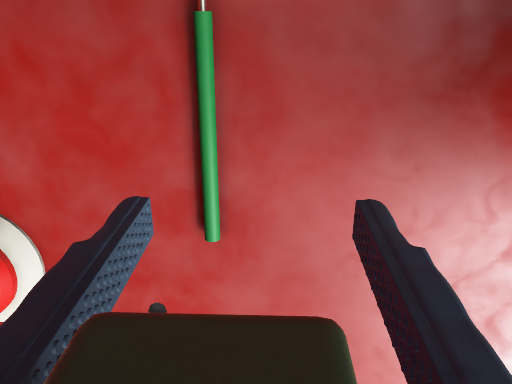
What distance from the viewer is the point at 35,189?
0.318 meters

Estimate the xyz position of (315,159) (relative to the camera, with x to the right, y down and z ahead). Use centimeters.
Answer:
(4.3, -2.3, 30.1)

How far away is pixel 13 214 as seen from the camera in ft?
1.073

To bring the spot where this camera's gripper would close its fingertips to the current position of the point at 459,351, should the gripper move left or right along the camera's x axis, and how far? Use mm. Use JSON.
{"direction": "right", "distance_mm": 44}

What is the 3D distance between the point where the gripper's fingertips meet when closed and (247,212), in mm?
151

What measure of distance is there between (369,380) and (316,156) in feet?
0.714

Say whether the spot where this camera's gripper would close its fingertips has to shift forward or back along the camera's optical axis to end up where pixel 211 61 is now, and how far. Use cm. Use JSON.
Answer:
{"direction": "forward", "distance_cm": 10.1}

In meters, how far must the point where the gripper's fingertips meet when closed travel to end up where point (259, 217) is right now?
0.152

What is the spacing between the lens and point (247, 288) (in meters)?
0.345

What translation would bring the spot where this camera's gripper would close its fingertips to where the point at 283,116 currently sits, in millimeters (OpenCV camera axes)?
(21, -62, 122)

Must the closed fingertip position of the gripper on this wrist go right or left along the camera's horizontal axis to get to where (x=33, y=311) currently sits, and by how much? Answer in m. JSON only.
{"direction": "left", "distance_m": 0.051}

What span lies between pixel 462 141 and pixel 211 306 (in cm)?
23.2

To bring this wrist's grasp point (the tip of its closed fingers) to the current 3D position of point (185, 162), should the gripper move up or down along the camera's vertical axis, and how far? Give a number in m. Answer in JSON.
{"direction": "up", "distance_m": 0.032}

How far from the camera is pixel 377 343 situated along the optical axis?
0.361m

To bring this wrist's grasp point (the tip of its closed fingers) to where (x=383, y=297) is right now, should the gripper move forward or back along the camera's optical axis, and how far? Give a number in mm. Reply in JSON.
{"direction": "back", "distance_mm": 48}

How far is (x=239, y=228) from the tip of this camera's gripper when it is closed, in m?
0.157

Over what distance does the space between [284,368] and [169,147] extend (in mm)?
273

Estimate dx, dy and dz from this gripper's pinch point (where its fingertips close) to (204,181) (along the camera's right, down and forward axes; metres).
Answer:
(-0.035, -0.018, 0.130)

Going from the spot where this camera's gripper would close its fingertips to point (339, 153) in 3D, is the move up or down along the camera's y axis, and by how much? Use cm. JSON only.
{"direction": "up", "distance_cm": 3.7}

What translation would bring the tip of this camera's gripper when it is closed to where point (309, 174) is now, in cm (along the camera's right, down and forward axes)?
(4.1, -2.3, 13.7)
